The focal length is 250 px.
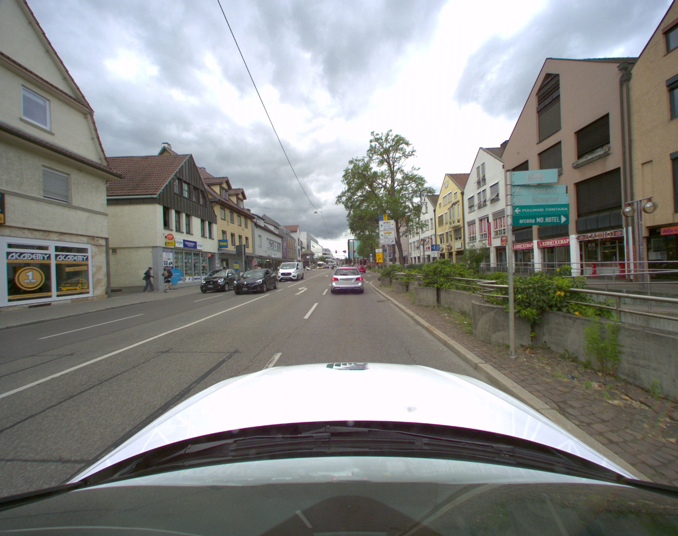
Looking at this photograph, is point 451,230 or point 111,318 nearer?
point 111,318

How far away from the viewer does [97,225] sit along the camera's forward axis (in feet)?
45.8

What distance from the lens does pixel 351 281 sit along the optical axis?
514 inches

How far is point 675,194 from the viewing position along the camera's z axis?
11967 millimetres

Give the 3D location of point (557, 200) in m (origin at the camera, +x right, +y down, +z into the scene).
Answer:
(15.73, -4.80, 18.66)

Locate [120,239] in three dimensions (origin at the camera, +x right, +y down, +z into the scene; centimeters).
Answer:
(-1609, -196, 1830)

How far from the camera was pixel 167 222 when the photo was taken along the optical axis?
65.7ft

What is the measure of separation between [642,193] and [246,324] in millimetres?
19914

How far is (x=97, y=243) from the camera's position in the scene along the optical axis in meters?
13.8

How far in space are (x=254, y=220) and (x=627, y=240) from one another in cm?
4051

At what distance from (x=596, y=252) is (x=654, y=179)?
10.7 meters

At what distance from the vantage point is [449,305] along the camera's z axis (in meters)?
7.64

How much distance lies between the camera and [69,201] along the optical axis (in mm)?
12656

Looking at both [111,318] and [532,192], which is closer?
[532,192]

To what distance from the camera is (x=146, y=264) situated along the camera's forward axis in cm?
1838

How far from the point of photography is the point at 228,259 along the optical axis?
98.4ft

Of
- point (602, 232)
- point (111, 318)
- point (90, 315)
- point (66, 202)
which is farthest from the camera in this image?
point (602, 232)

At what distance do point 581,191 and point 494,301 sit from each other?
742 inches

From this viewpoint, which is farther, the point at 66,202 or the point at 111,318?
the point at 66,202

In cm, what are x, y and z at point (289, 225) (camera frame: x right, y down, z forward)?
(-1630, -1198, 7617)

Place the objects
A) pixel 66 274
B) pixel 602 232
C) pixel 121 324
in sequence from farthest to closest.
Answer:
1. pixel 602 232
2. pixel 66 274
3. pixel 121 324

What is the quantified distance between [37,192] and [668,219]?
2912 centimetres

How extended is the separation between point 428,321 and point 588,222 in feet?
56.6
